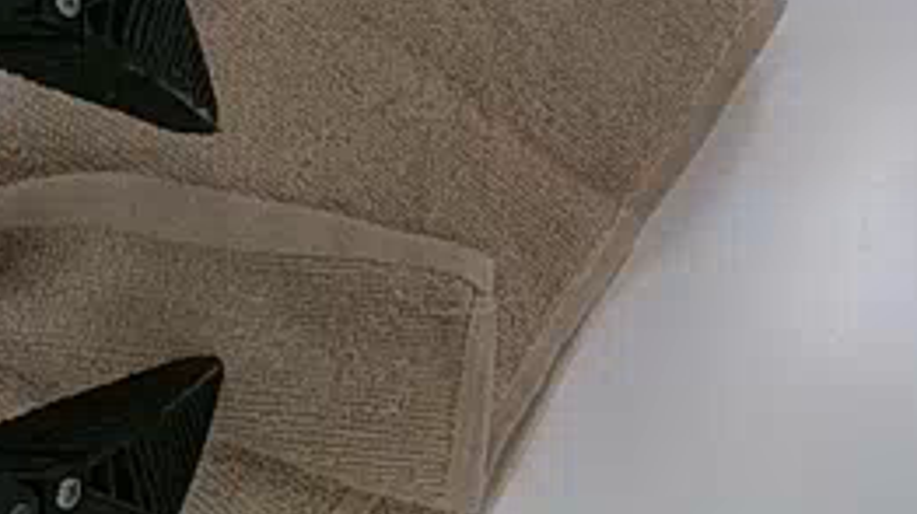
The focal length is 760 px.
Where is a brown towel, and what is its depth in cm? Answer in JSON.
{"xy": [488, 29], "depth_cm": 25.9}
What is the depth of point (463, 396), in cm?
22.7
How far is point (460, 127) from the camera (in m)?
0.250
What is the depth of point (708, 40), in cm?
27.5
